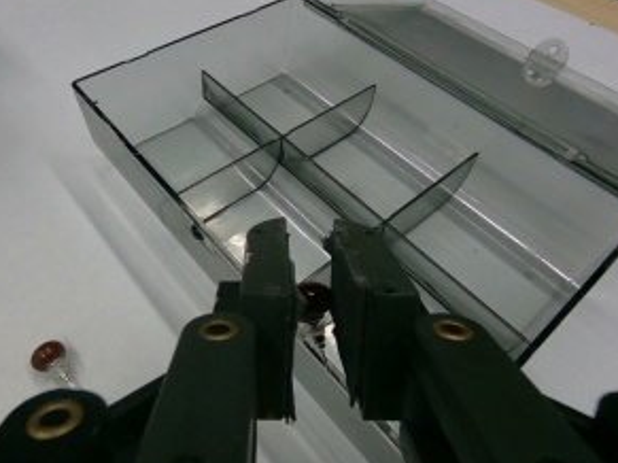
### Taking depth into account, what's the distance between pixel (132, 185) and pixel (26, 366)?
8.4 cm

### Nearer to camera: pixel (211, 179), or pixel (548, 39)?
pixel (211, 179)

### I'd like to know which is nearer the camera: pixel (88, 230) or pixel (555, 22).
pixel (88, 230)

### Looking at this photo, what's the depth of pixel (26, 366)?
15.5 cm

